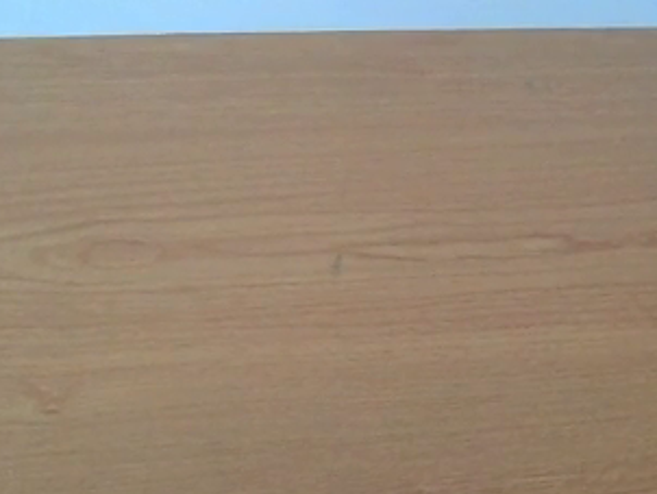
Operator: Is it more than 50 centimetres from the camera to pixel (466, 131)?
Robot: no
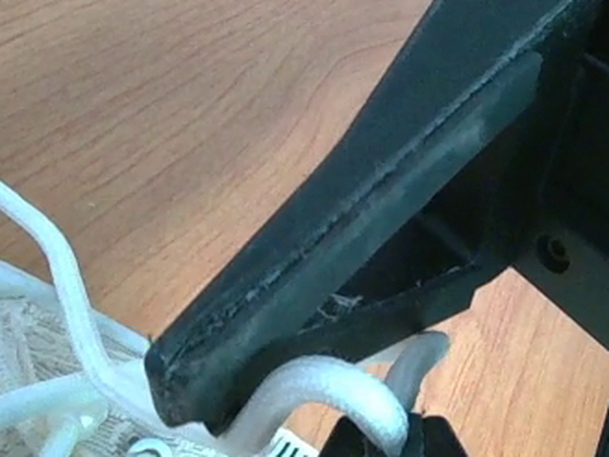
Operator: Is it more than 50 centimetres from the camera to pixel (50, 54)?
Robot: no
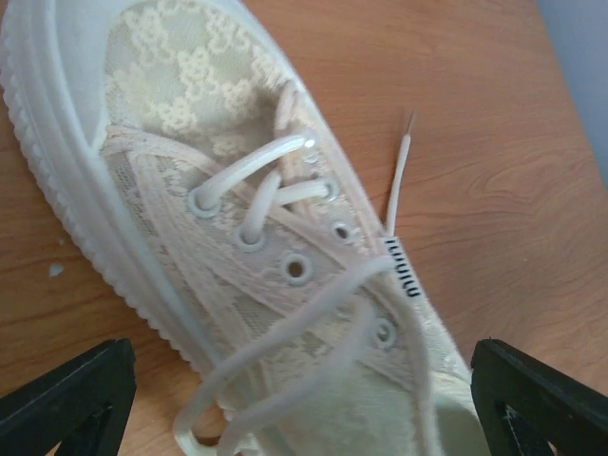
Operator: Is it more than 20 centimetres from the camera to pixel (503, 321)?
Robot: yes
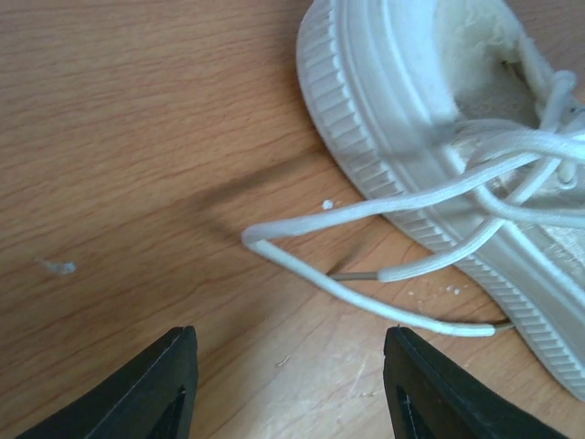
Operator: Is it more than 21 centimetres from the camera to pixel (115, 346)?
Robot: no
